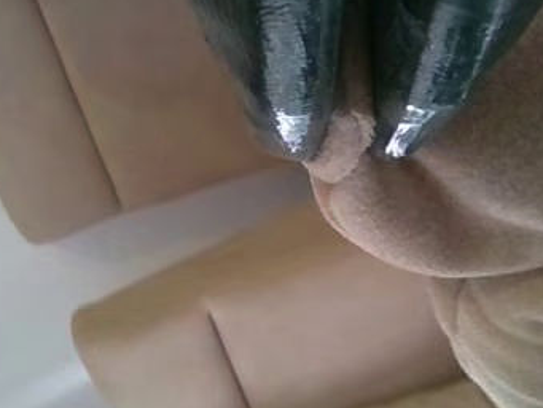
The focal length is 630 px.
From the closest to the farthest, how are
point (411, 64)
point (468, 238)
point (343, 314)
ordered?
point (411, 64) → point (468, 238) → point (343, 314)

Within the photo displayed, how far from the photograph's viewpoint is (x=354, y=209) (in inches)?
4.05

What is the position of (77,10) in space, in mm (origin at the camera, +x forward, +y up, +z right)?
(1036, 314, -315)

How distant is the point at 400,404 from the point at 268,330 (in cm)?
25.1

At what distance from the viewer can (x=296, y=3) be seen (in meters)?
0.061

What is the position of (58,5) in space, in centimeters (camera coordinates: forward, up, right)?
(102.8, 31.9, -34.3)

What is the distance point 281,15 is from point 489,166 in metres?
0.053

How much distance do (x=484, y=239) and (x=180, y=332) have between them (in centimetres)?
89.1

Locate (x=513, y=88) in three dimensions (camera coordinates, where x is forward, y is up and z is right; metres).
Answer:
(0.095, 0.017, 0.036)

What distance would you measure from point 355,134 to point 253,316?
2.963ft

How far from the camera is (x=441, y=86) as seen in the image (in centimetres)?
7.2

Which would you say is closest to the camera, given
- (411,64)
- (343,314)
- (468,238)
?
(411,64)

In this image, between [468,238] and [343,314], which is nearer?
[468,238]

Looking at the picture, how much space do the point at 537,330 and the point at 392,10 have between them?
0.313ft

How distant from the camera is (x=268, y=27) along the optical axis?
0.063 meters

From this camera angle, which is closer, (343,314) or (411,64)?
(411,64)

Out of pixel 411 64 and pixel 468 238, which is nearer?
pixel 411 64

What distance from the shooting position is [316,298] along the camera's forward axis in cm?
97.1

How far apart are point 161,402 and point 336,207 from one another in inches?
37.35

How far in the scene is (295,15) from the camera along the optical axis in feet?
0.202

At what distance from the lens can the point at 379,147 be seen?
0.293ft

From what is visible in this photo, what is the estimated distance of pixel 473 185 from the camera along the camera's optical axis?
10.4cm

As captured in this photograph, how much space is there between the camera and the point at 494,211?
0.348ft
